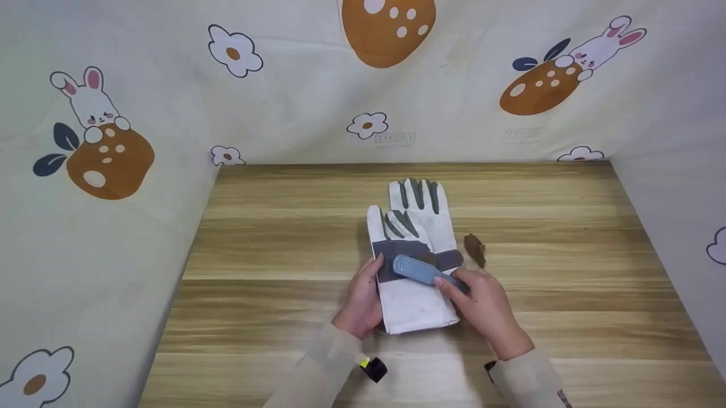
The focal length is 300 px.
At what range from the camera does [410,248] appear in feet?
1.808

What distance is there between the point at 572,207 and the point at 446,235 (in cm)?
30.2

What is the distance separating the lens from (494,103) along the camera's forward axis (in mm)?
569

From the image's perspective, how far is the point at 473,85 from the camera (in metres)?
0.531

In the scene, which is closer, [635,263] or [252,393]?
[252,393]

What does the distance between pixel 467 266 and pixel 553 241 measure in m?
0.199

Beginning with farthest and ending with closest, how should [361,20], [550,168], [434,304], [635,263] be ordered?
[550,168]
[635,263]
[434,304]
[361,20]

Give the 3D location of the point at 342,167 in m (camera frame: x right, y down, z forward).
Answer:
(-0.066, -0.091, 0.781)

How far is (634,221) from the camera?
25.56 inches

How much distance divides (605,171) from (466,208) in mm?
367

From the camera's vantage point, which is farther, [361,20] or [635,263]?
[635,263]

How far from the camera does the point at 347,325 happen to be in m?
0.461

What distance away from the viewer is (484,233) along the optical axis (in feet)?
2.137

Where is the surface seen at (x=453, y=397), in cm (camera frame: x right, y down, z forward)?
(14.5, 33.1, 50.1)

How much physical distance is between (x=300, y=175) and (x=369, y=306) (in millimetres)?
412

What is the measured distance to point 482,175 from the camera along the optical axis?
0.729 metres

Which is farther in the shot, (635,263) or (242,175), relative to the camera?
(242,175)

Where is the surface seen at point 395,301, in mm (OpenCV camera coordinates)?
(47, 169, 504)

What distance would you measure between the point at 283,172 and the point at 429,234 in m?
0.407

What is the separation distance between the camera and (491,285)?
46.2cm

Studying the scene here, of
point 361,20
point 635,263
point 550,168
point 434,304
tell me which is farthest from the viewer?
point 550,168

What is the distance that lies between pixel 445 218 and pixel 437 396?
341 mm

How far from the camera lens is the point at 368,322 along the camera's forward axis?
477mm
